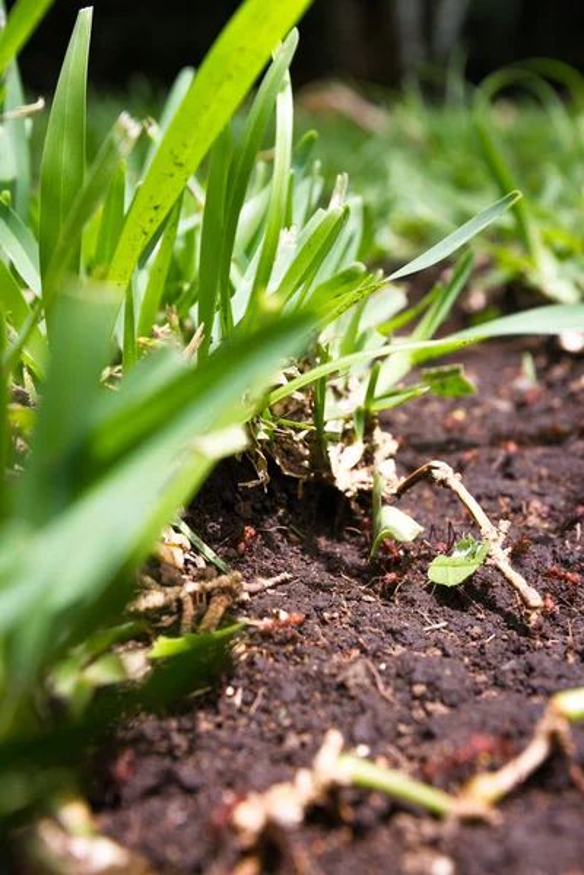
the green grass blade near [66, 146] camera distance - 237 mm
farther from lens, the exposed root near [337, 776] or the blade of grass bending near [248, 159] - the blade of grass bending
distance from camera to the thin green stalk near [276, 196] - 238 mm
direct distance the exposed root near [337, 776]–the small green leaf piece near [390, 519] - 61 mm
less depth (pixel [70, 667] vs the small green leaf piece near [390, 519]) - pixel [70, 667]
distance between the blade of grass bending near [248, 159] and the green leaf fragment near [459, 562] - 85 mm
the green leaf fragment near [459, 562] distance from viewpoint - 224 mm
